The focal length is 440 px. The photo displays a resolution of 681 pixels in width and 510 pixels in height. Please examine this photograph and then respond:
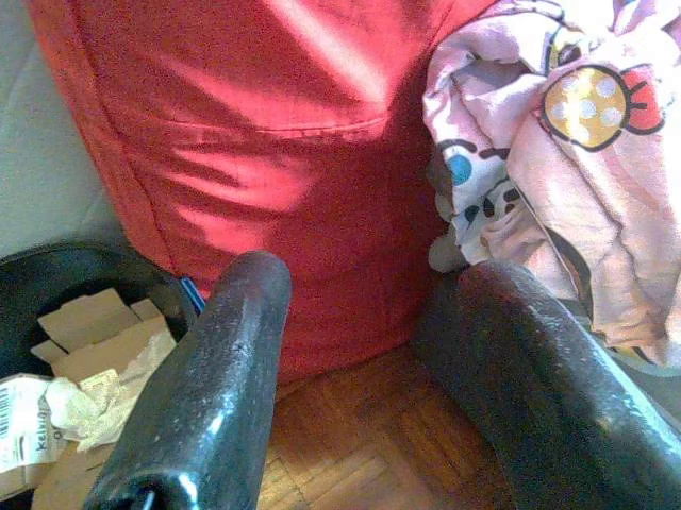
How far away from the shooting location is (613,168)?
1.040 ft

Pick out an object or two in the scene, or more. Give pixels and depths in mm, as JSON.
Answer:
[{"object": "printed label", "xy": [27, 436], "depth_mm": 464}]

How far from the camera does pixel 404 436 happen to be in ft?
2.096

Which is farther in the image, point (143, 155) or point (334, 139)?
point (334, 139)

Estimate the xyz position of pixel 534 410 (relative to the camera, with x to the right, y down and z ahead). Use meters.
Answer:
(0.030, 0.024, 0.066)

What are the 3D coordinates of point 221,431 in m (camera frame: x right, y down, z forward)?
(-0.015, 0.023, 0.055)

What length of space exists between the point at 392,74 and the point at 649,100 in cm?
19.4

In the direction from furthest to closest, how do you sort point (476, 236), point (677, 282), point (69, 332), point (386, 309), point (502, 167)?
1. point (386, 309)
2. point (69, 332)
3. point (476, 236)
4. point (502, 167)
5. point (677, 282)

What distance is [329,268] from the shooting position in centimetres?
50.1

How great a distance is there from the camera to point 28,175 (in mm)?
421

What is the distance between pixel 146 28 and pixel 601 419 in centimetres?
28.0

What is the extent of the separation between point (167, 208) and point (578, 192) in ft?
1.104

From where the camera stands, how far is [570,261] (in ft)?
1.086

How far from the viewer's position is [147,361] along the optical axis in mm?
516

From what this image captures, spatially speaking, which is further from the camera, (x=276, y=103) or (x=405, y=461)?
(x=405, y=461)

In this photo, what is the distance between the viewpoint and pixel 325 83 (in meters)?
0.318

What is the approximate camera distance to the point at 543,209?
1.092ft

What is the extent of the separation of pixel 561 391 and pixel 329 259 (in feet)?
1.421
